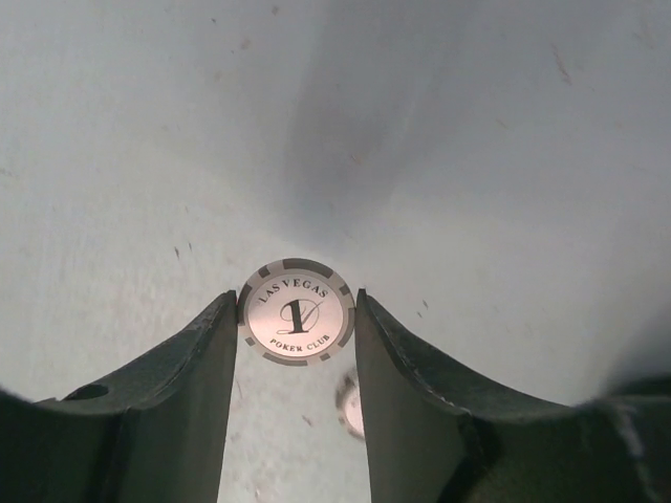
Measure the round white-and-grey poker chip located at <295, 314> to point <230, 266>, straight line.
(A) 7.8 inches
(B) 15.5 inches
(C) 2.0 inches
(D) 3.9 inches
C
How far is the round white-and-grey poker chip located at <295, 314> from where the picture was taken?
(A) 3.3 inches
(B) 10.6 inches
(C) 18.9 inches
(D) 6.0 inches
D
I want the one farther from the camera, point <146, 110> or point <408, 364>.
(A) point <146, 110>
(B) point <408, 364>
A
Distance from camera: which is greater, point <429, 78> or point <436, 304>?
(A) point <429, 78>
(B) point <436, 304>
B
